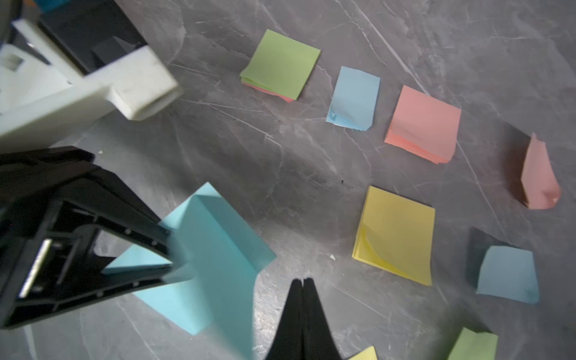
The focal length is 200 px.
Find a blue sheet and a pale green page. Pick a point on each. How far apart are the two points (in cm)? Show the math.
Blue sheet: at (352, 105), depth ≈ 23.6 cm
Pale green page: at (279, 69), depth ≈ 24.6 cm
Gap across the image ≈ 9.8 cm
Depth gap = 24.6 - 23.6 = 1.0 cm
Total distance = √(gap across the image² + depth gap²) = √(9.8² + 1.0²) = 9.9 cm
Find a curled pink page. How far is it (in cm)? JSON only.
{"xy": [537, 194], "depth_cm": 23.1}
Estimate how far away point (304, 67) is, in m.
0.25
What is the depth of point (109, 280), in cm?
11.4
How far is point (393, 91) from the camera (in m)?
0.25
